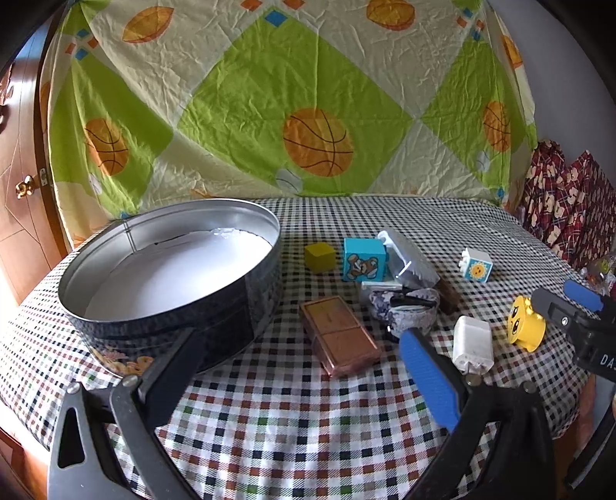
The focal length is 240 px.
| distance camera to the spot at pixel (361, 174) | 51 cm |
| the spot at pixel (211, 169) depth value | 48 cm |
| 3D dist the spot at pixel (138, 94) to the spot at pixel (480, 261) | 72 cm |
